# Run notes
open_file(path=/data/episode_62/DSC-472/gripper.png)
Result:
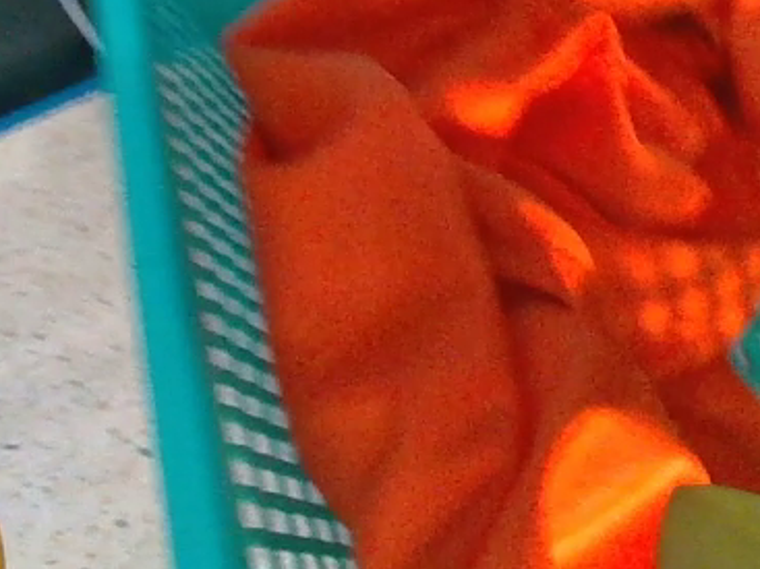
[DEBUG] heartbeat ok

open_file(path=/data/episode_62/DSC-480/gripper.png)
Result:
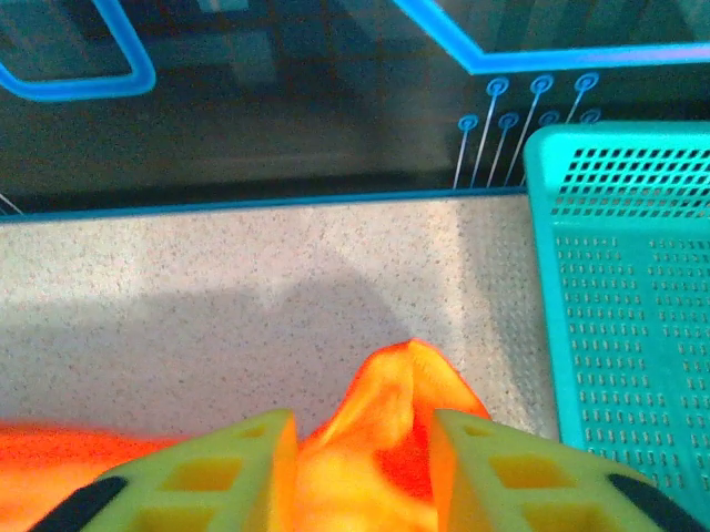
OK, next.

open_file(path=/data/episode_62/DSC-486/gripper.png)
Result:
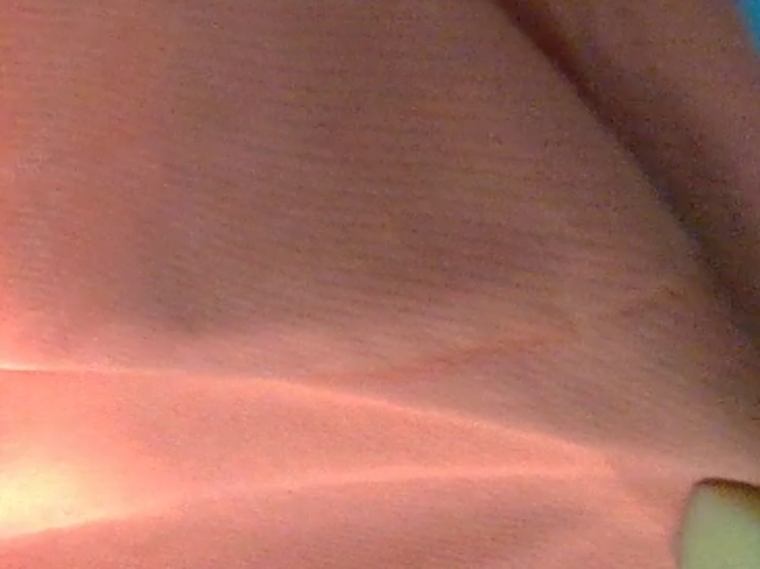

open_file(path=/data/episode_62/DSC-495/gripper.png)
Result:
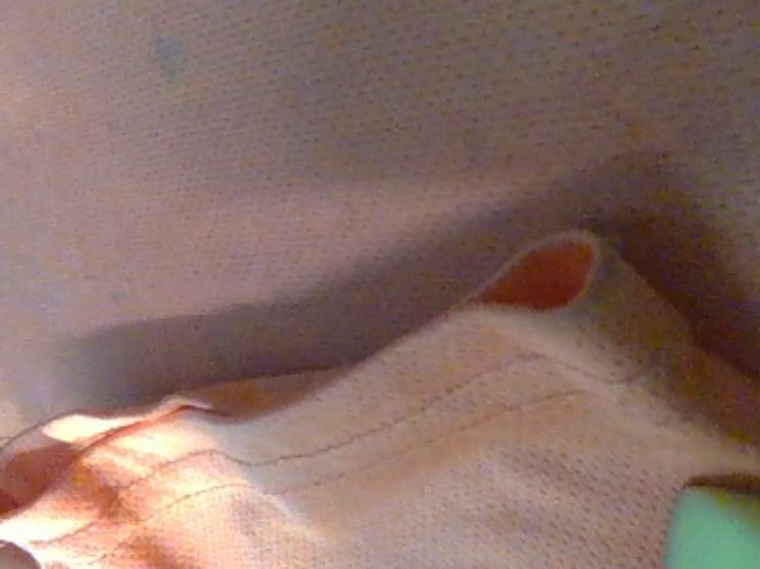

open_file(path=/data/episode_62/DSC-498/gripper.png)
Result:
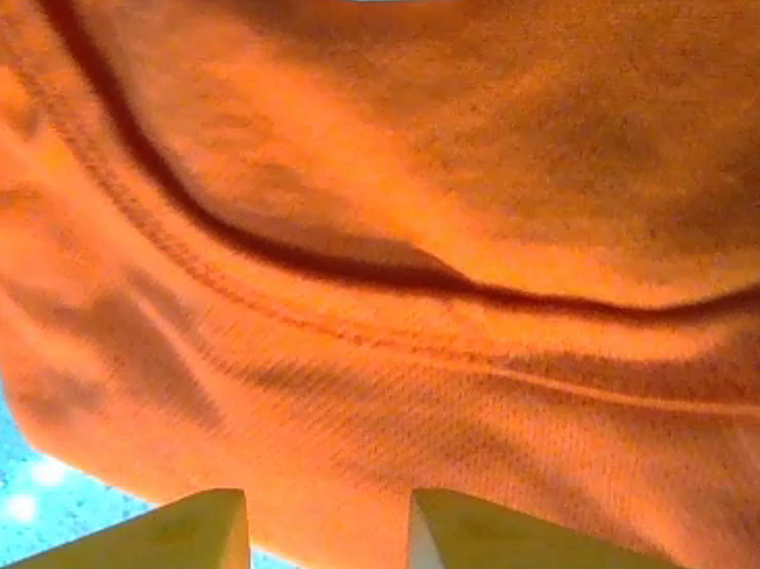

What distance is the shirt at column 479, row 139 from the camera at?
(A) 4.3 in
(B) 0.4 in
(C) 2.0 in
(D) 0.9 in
(A)
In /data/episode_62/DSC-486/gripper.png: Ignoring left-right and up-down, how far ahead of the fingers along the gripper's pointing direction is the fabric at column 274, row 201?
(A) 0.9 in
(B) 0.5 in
(B)
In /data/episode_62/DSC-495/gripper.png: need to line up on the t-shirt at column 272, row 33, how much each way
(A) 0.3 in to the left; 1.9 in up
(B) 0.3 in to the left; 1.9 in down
(A)
